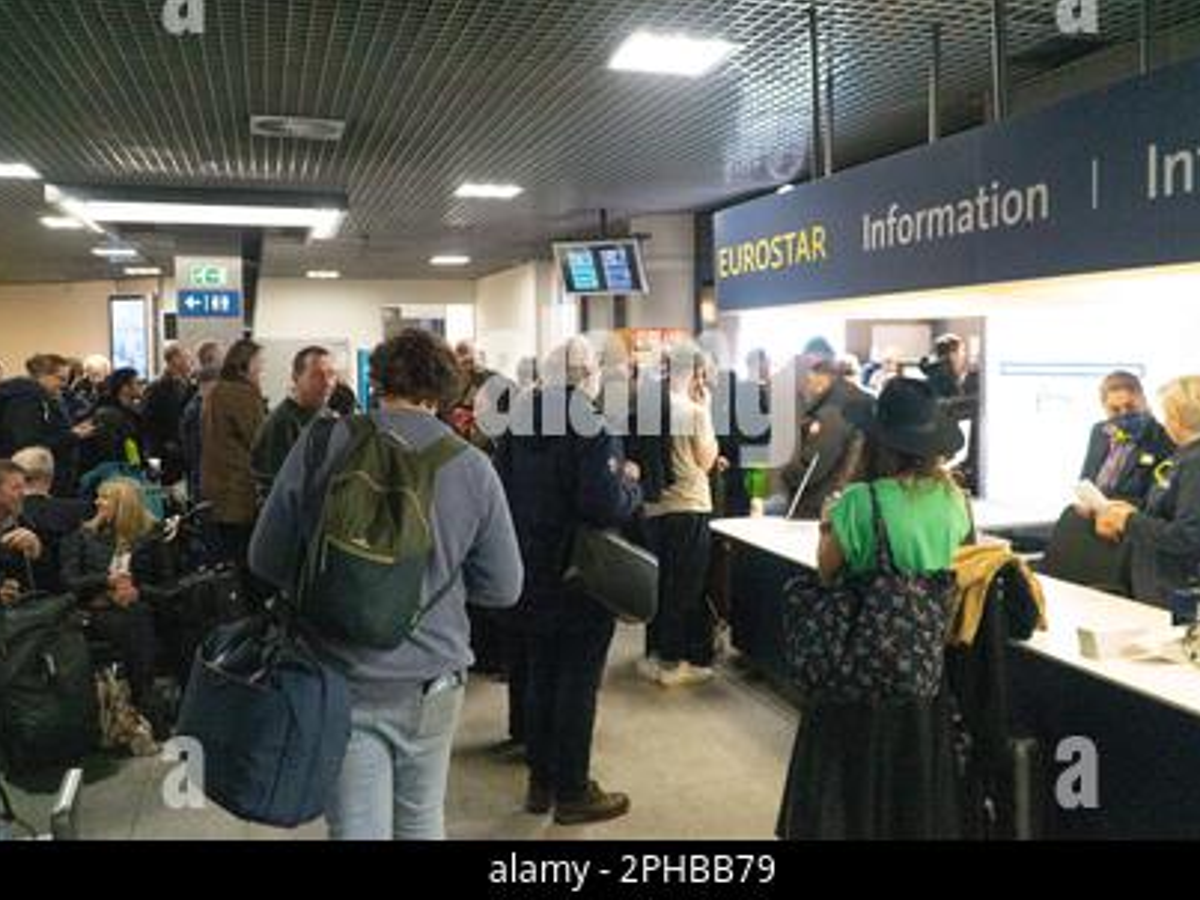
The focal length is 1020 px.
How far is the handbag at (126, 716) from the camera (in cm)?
368.2
